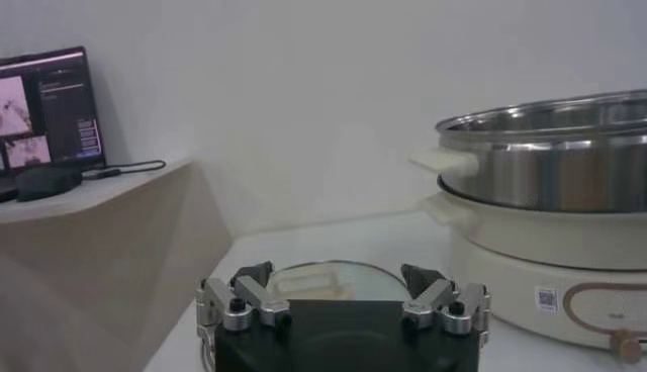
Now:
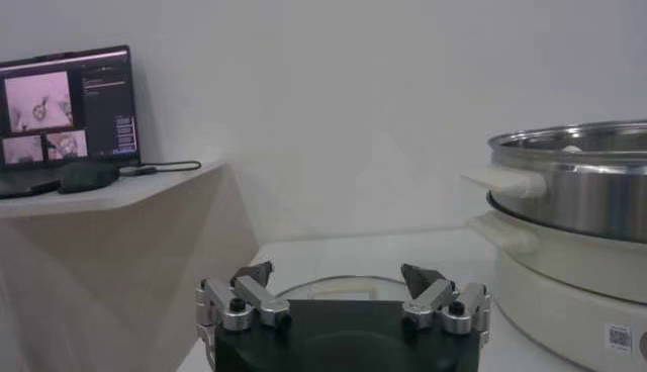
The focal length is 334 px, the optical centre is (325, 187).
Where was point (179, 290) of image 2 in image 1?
[158, 289]
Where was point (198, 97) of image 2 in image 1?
[161, 96]
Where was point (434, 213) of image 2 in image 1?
[400, 197]
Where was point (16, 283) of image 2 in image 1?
out of view
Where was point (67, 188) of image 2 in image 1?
[27, 195]
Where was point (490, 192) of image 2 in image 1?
[441, 174]
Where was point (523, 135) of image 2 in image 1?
[469, 118]
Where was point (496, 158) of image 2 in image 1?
[442, 141]
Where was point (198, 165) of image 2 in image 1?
[163, 164]
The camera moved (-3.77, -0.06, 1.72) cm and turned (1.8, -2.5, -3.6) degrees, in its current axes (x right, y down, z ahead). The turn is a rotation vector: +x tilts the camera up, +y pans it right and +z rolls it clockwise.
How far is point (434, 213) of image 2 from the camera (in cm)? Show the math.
Match in image 1: (400, 197)
Lens distortion: small
With the camera's turn undone = (400, 197) rotated by (-1.8, 2.5, 3.6) degrees = (414, 213)
Parallax in x = 414 - 434 = -20 px
Pixels from centre = 414 - 325 = 89 px
Depth = (focal length * move right - pixels from centre * move ahead) / parallax = (334 * (-3.77) - 89 * 1.72) / (-20) = (-1259.18 - 153.08) / (-20) = -1412.26 / (-20) = 70.6 cm
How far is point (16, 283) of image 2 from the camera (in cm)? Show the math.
Match in image 1: out of view, so can't triangulate
Estimated depth ~ 89.9 cm
